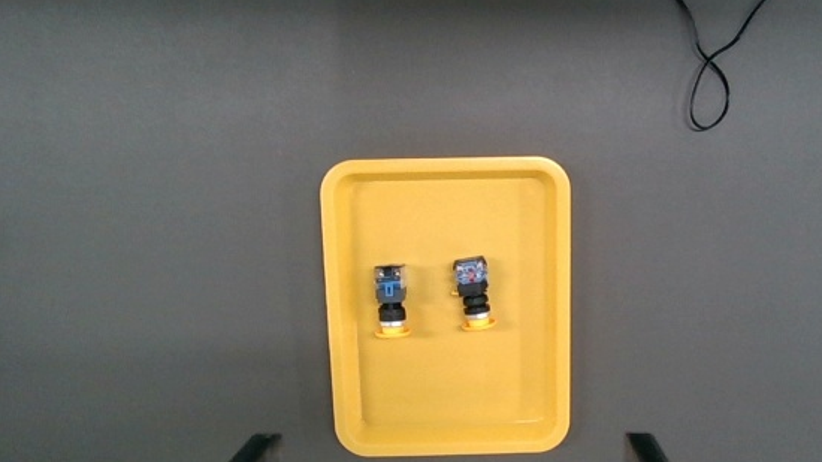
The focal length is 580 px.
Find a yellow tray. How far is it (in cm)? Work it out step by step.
Position in the image: (444, 389)
Endpoints: (445, 159), (450, 454)
Apparent size = √((450 - 445)² + (454 - 159)²) = 295 px
Actual size ≈ 33.2 cm
Depth = focal length · actual size / apparent size = 580 · 33.2 / 295 = 65.3 cm
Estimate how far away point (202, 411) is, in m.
0.681
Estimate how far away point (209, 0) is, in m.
0.613
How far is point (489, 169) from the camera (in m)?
0.616
